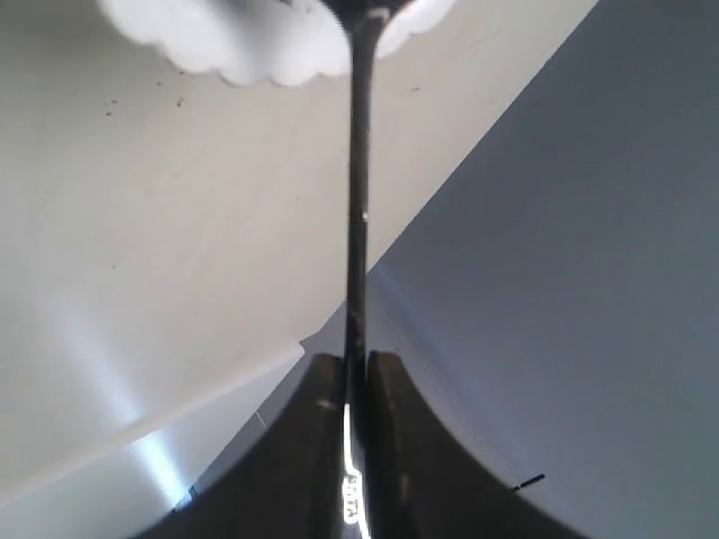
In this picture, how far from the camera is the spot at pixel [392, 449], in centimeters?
8.0 cm

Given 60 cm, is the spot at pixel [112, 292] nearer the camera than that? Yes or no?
Yes

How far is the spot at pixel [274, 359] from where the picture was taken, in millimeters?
701 mm

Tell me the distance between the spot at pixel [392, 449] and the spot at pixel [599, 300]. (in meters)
0.726 m

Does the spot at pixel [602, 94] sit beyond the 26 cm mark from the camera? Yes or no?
Yes

